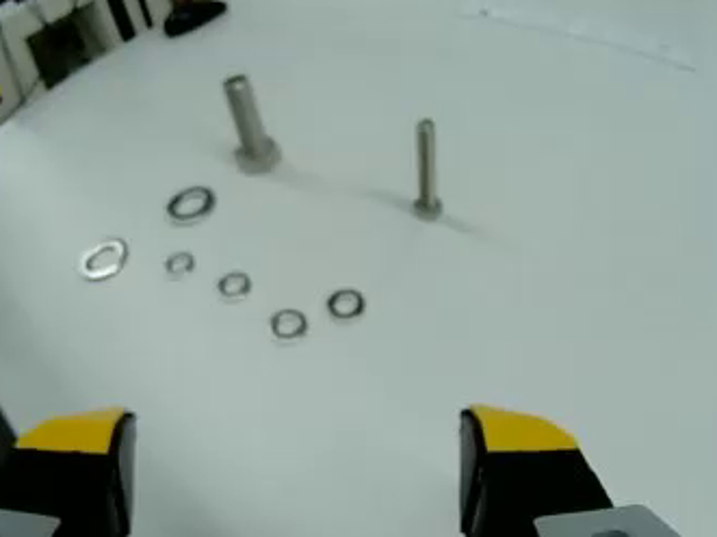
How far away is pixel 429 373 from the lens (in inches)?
7.87

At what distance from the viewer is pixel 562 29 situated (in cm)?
42.7

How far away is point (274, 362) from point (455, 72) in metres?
0.297

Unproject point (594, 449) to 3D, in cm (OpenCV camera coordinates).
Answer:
(10.1, 7.7, 16.5)

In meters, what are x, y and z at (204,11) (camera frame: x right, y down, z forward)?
(-0.208, -0.363, 0.550)

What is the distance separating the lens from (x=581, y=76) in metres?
0.355

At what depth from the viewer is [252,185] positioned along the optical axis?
29.9 centimetres

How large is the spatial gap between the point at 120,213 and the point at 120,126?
143 millimetres

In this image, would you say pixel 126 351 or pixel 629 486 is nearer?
pixel 629 486

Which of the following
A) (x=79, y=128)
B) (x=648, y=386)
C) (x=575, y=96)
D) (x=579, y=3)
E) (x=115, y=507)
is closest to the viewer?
(x=115, y=507)

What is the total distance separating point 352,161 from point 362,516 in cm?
22.1

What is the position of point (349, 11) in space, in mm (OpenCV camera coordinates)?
(-1, -317, 511)

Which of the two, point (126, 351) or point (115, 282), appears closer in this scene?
point (126, 351)

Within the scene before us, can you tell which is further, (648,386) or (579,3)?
(579,3)

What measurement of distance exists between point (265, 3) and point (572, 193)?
540mm

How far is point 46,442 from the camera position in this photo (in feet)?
0.250

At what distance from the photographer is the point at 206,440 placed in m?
0.186

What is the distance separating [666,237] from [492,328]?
0.130m

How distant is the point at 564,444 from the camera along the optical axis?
0.088m

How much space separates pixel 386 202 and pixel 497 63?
211mm

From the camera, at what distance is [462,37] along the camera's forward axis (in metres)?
0.423

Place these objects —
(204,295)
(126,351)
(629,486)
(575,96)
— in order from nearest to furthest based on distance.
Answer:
(629,486), (126,351), (204,295), (575,96)

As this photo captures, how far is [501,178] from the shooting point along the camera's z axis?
0.909 ft
